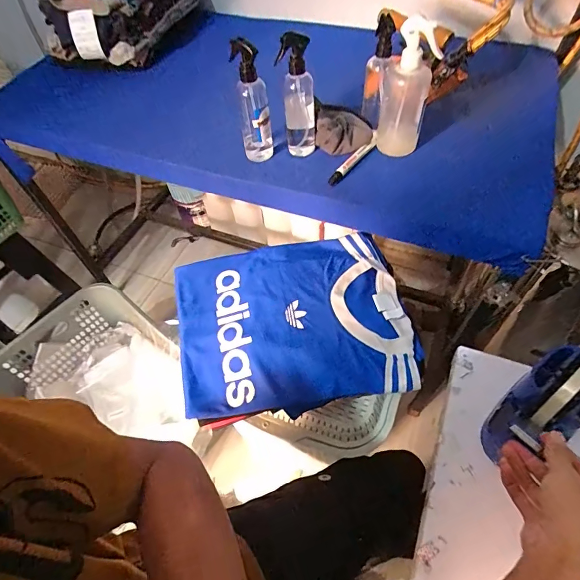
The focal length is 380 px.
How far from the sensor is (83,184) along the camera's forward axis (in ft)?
6.702

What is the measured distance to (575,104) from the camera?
0.940 metres

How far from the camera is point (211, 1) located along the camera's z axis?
118.8 cm

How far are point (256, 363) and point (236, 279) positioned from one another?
163mm

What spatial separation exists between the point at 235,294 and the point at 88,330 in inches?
30.88

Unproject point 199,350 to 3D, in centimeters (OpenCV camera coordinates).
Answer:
(-14.3, 9.5, 60.0)

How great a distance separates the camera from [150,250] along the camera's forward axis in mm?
1673

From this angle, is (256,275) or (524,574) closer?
(524,574)

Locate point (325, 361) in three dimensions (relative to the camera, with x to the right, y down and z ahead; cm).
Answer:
(5.2, 10.7, 57.1)

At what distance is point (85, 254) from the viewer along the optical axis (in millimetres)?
1388

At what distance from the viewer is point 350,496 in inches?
23.20

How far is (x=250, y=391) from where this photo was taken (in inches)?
22.29

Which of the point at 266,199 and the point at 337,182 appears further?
the point at 266,199

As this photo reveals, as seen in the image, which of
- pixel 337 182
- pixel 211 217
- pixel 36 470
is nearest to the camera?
pixel 36 470

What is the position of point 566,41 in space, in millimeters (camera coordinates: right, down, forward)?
(604, -544, 834)

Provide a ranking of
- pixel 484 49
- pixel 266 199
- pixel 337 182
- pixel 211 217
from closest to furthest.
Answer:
pixel 337 182
pixel 266 199
pixel 484 49
pixel 211 217

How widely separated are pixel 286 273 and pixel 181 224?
43.42 inches

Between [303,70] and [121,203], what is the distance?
164.5 cm

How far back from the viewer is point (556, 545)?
28.2 cm

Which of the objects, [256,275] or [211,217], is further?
[211,217]

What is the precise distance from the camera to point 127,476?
0.285 m

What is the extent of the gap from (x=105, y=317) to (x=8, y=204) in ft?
1.381

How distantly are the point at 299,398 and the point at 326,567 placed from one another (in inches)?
9.23
